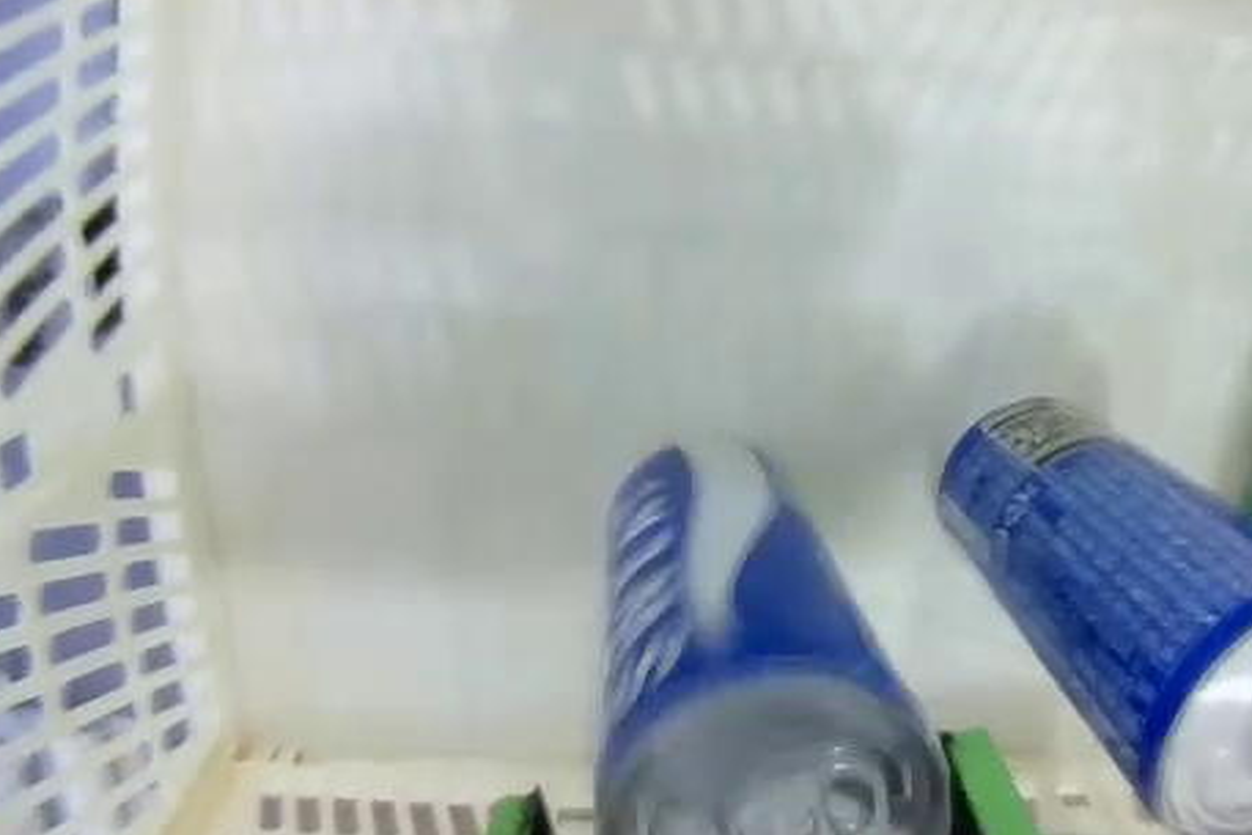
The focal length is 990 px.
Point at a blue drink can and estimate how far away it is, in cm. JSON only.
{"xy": [770, 773], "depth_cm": 14.0}
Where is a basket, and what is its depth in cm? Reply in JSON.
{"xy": [300, 185], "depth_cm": 23.0}
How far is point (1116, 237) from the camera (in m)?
0.241
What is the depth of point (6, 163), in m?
0.153
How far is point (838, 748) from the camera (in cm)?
13.9
